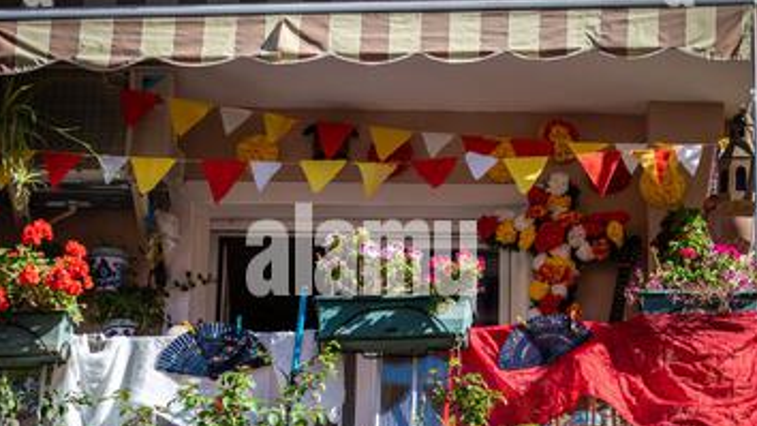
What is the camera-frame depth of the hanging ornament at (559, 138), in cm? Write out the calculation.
Edge pixels: (559, 119), (560, 162)
True size across the line of sight ≈ 27.8 cm
Apparent size = √((560 − 559)² + (162 − 119)²) = 43 px
Focal length ≈ 2370 px
Distance = focal length × true size / apparent size = 2370 × 27.8 / 43 = 1532.2 cm
